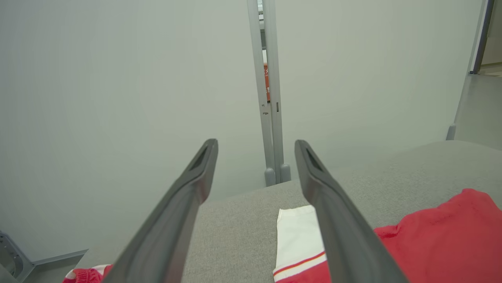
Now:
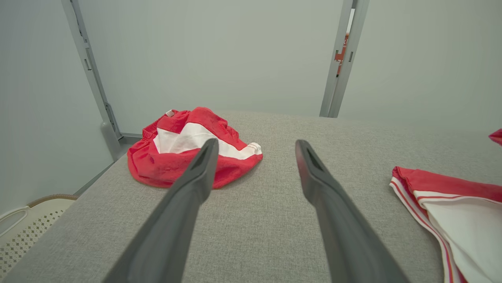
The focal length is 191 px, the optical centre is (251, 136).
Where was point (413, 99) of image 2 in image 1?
[344, 128]
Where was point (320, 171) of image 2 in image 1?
on the gripper
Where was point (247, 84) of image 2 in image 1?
[180, 160]
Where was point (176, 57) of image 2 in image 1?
[84, 154]
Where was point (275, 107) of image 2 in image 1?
[219, 174]
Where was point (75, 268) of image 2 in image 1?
out of view
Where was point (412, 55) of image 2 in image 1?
[330, 92]
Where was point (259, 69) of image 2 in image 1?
[190, 142]
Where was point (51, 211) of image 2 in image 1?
out of view
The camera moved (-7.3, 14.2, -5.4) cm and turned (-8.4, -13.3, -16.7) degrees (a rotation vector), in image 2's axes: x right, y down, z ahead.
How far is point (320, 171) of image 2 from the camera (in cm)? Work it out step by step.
Same point in image 1: it moves with the camera, so can't triangulate
Depth by eye ~ 8.2 cm
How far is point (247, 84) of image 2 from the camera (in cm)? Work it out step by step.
Same point in image 1: (180, 160)
Lens distortion: small
Without the rotation = (180, 160) rotated by (8.4, 13.3, 16.7) degrees = (227, 118)
Parallax in y = 118 - 84 = 34 px
Pixels from centre = 118 - 136 = -18 px
Depth = (focal length * move down - pixels from centre * move ahead) / parallax = (191 * 14.2 - (-18) * (-5.4)) / 34 = (2712.2 - 97.2) / 34 = 2615 / 34 = 76.9 cm
